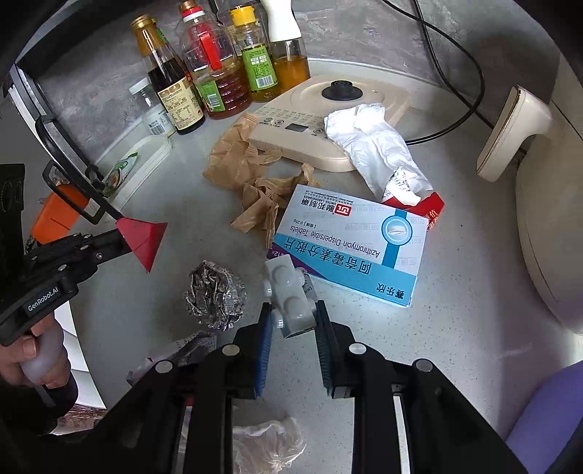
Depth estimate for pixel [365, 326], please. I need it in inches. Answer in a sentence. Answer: The distance between the lens and pixel [365, 326] is 5.6 in.
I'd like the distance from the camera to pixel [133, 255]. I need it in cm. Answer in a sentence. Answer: Pixel [133, 255] appears at a camera distance of 21.6 cm.
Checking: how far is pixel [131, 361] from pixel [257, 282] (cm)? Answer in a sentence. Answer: The distance of pixel [131, 361] from pixel [257, 282] is about 15.4 cm.
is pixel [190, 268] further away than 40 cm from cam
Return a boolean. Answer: False
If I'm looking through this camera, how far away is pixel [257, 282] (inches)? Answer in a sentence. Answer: From where the picture was taken, pixel [257, 282] is about 6.8 in away.
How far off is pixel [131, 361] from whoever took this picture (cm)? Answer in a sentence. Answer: In this image, the depth of pixel [131, 361] is roughly 15.6 cm.
